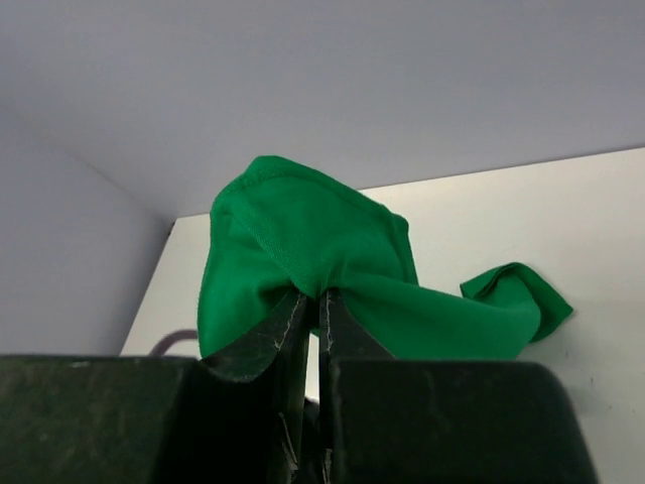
**Question:** How far off is the t-shirt at 302,227 from whoever took this picture in centimeters? Number only.
**Answer:** 14.7

**Question:** depth from camera for the point at 308,319
In centimeters, please. Number only.
**Answer:** 10.3

**Question:** Find the real distance, not the image one, between the t-shirt at 302,227 and the point at 92,55. In centimeters, please. Number only.
**Answer:** 62.0

**Question:** Estimate how far from the lens the point at 116,156 is. In centimeters, please. Number only.
**Answer:** 80.5

**Question:** which one is more distant the point at 258,235 or the point at 92,55
**Answer:** point at 92,55

**Question:** Find the depth of the point at 78,101. In centimeters, please. Number only.
**Answer:** 67.9

**Question:** Which of the point at 277,106 or the point at 336,167 is the shorter distance from the camera?
**Answer:** point at 277,106

